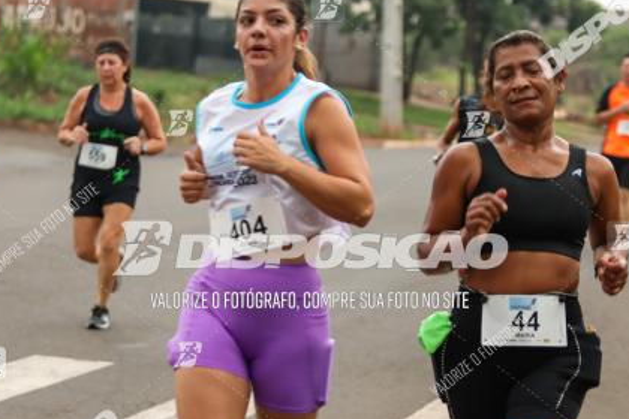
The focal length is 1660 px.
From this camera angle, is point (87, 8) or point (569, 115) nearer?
point (87, 8)

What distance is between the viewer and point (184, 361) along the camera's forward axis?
495cm

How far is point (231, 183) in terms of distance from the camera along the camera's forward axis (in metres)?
5.09

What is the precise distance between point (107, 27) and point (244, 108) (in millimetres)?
32171

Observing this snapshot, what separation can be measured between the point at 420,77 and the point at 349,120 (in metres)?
48.9

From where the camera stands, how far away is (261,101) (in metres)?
5.16

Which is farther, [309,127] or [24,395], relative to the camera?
[24,395]

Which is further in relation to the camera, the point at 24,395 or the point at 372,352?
the point at 372,352

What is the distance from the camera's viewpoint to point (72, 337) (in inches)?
464

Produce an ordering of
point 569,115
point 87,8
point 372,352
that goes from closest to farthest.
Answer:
1. point 372,352
2. point 87,8
3. point 569,115

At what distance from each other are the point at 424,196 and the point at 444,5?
21980 mm

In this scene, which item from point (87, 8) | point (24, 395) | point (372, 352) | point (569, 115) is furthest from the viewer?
point (569, 115)

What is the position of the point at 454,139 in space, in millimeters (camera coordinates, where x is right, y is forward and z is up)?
(1174, 13941, 583)

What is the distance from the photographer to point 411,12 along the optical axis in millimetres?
46557

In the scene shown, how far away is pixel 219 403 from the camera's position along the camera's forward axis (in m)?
4.87

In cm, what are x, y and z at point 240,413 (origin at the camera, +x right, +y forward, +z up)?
(-22, 495, -61)

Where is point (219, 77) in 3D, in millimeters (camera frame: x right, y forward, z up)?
(-2581, 45271, 3594)

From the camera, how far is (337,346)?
39.1 feet

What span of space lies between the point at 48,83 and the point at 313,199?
28629mm

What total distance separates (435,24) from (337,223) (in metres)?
41.4

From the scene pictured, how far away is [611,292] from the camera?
535 centimetres

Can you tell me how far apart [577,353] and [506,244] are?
0.40m

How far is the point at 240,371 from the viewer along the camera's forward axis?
4.97 metres
